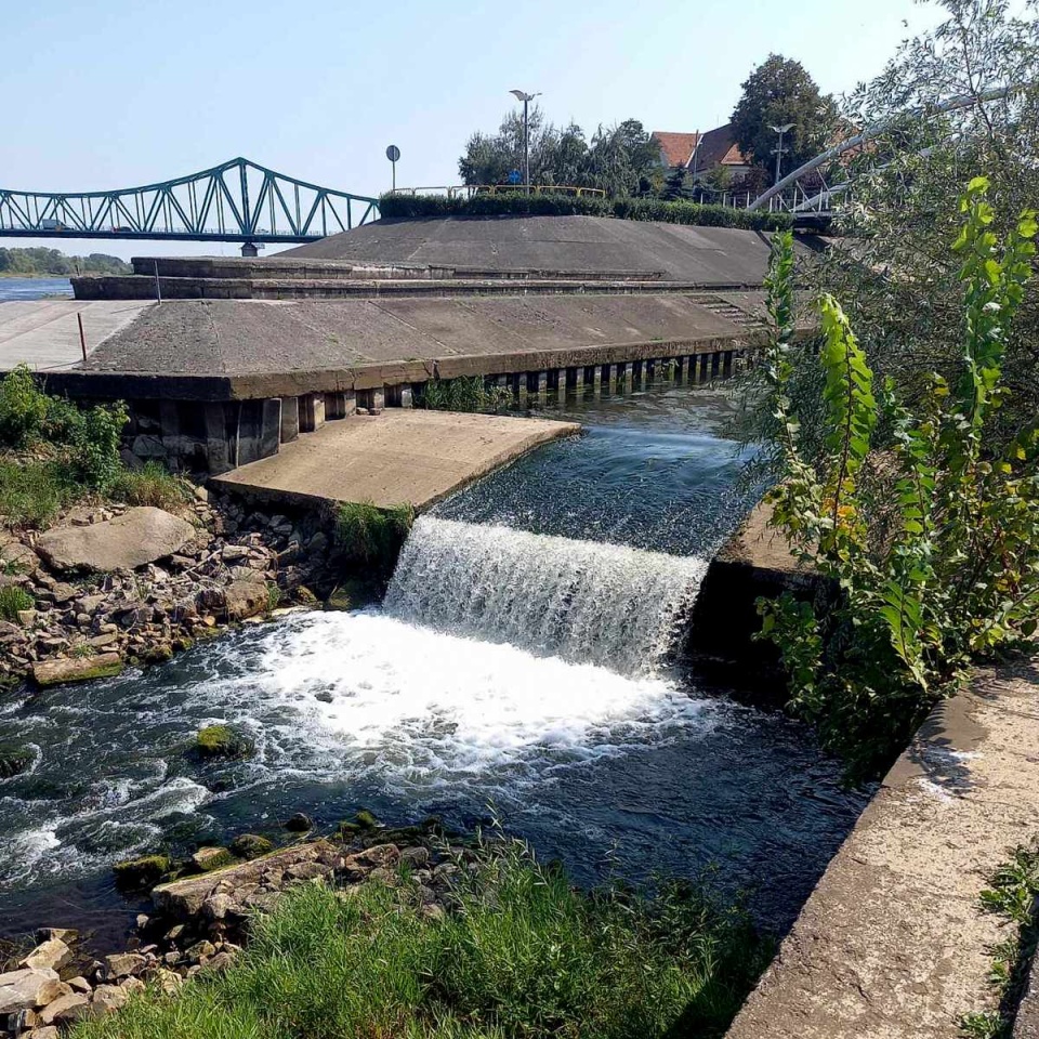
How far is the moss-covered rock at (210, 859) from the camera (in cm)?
672.7
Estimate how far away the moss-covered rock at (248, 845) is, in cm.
691.0
